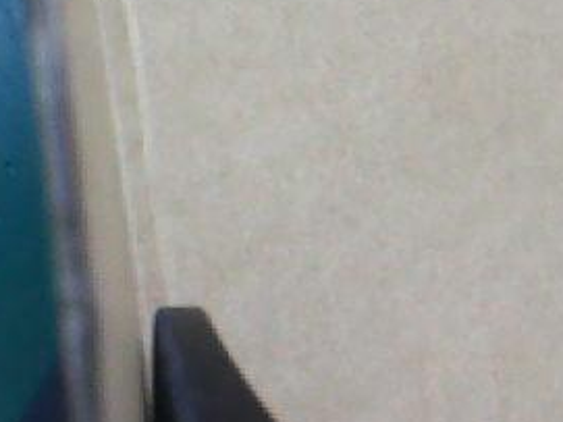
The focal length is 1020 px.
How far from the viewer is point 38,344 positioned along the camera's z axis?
0.27 meters

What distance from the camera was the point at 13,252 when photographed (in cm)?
26.7

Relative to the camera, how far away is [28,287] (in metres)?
0.27

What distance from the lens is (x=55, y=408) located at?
9.3 cm

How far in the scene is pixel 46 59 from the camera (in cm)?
26.4

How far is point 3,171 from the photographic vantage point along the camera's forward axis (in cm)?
26.4

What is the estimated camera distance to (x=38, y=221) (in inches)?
10.54

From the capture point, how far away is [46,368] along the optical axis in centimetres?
27.3

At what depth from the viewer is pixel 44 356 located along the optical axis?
0.893 feet
